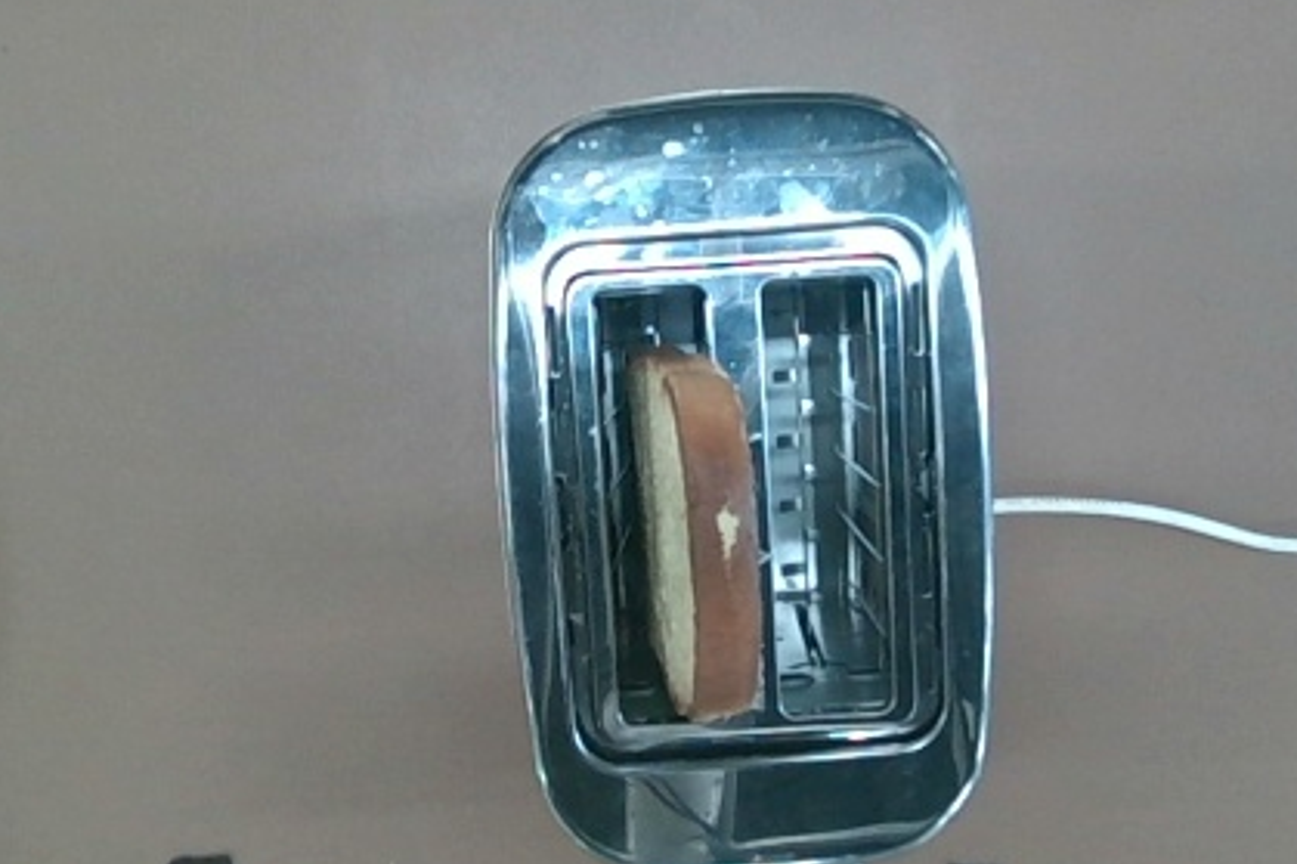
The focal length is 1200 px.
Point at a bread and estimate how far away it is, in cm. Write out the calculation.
Pixel: (691, 444)
Edges: (683, 350), (718, 717)
Size in pixels = √((718 − 683)² + (717 − 350)²) = 369 px
Real size ≈ 10.5 cm
Distance from the camera = focal length × real size ÷ size in pixels = 1200 × 10.5 ÷ 369 = 34.1 cm
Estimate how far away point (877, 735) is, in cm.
38.9
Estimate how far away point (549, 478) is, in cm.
37.5
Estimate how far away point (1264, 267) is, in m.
0.547
